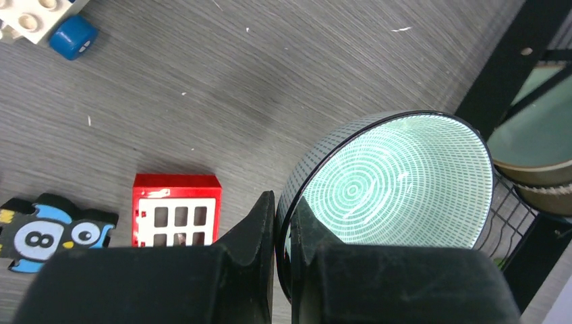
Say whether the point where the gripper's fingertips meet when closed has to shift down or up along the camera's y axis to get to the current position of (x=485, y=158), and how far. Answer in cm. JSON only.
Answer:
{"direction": "up", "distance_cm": 2.0}

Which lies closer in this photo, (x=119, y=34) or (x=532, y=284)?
(x=119, y=34)

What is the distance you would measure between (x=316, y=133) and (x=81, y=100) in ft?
0.630

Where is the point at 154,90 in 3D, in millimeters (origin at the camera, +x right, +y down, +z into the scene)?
(-100, -56, 220)

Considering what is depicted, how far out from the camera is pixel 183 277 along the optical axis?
32 mm

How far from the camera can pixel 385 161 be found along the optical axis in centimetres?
16.0

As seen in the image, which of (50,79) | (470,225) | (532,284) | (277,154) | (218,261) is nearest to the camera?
(218,261)

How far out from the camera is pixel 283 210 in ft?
0.369

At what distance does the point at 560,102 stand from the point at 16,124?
18.88 inches

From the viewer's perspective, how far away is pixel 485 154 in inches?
5.22

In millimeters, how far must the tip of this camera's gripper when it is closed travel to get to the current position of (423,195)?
82

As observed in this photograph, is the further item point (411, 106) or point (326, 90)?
point (411, 106)

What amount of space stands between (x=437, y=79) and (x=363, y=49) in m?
0.106

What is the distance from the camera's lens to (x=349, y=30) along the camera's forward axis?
0.880 feet

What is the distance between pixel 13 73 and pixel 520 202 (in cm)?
58.3

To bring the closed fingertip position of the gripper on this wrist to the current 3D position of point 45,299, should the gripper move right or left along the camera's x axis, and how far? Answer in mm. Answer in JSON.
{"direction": "left", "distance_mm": 23}

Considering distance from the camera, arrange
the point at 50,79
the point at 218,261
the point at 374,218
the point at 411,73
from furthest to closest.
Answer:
the point at 411,73
the point at 50,79
the point at 374,218
the point at 218,261

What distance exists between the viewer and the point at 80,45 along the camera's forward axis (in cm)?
17.9

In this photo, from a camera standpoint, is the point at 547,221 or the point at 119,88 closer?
the point at 119,88

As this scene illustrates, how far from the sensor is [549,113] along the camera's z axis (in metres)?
0.305

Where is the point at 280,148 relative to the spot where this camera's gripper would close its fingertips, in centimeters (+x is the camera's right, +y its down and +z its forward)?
(-0.2, -3.2, 12.5)

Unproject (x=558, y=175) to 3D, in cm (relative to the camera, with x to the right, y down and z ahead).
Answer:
(28.5, 1.2, 30.1)

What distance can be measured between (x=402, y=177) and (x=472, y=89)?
0.217 meters

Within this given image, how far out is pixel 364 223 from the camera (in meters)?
0.171

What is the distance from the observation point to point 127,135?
22.2 cm

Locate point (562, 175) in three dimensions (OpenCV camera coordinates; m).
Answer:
(0.287, 0.012, 0.299)

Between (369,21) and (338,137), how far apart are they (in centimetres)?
21.1
